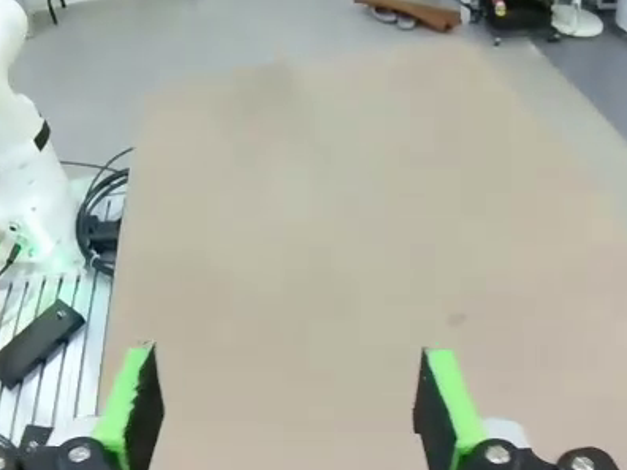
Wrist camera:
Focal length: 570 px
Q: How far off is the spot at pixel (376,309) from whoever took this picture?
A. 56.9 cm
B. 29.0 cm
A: A. 56.9 cm
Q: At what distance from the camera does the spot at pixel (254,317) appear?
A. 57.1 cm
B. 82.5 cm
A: A. 57.1 cm
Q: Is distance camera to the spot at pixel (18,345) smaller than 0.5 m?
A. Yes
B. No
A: B. No
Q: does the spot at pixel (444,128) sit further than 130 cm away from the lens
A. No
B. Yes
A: A. No
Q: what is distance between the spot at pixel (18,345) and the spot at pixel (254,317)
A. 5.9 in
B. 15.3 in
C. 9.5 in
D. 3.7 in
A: B. 15.3 in
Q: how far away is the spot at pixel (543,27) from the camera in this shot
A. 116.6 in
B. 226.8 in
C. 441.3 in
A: A. 116.6 in
